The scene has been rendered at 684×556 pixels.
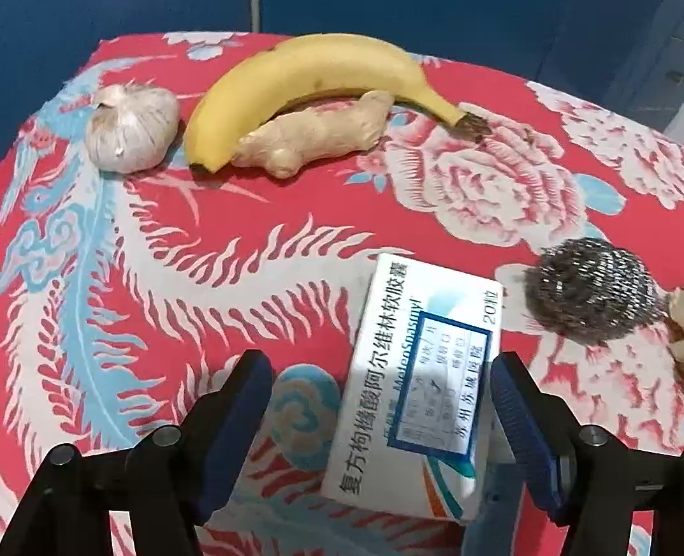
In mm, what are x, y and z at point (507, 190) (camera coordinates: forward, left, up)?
(192, -87, 46)

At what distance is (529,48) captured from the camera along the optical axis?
489 millimetres

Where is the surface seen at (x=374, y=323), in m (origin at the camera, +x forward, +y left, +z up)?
(0.132, -0.011, -0.015)

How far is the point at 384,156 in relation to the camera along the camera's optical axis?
0.646 feet

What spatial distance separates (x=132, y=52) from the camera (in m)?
0.246

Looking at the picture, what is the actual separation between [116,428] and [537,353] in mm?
172

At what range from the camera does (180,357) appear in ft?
0.464

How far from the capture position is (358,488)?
0.107m

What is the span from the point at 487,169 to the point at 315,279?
0.114 m

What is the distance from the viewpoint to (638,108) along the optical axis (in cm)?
73.1

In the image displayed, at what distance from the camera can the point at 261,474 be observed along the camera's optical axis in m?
0.124

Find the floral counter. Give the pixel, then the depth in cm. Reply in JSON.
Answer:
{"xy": [75, 264], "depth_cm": 15.6}

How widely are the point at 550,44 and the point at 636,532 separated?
657 mm

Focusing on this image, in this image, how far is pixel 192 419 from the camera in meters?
0.085

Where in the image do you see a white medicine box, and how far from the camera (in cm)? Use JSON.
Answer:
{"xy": [426, 392], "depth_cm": 12.1}

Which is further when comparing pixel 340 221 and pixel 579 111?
pixel 579 111

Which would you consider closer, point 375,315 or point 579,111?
point 375,315

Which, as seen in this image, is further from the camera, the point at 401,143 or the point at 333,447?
the point at 401,143

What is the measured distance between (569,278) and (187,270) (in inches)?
6.10
